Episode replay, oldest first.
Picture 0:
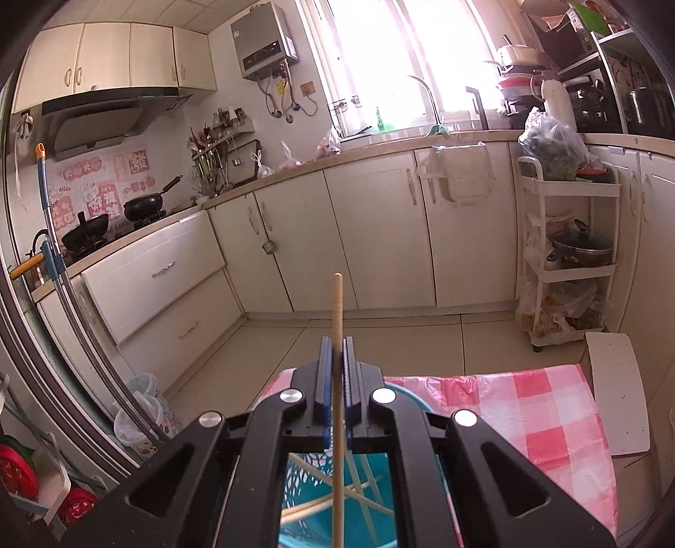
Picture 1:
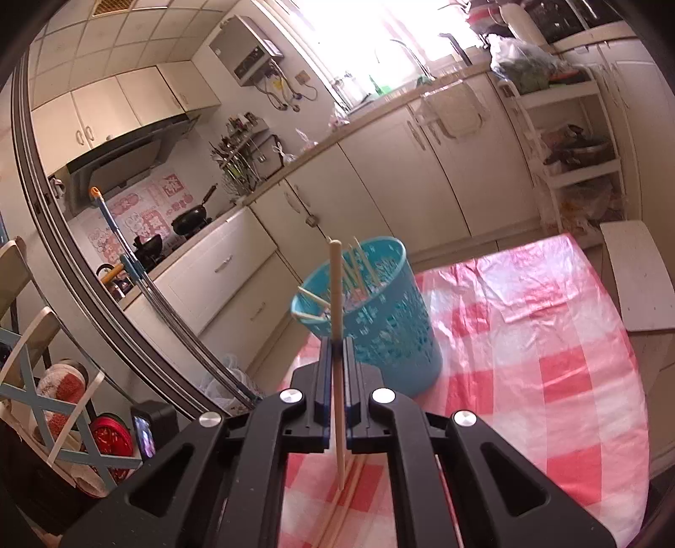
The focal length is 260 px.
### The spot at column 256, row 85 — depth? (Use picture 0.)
1.32 m

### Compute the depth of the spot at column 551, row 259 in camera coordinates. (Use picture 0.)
0.53 m

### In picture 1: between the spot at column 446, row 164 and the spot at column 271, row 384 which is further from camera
The spot at column 271, row 384

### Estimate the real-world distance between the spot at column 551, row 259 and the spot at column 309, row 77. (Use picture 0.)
1.59 m

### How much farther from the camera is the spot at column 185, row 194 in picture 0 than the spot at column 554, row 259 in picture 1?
1.39 m

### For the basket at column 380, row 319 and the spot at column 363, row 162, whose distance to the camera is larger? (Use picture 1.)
The spot at column 363, row 162

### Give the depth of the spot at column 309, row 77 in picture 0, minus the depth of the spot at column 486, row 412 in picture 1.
1.03 m

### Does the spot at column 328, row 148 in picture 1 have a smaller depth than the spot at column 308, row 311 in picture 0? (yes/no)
Yes

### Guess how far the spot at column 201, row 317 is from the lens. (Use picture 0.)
1.24 m

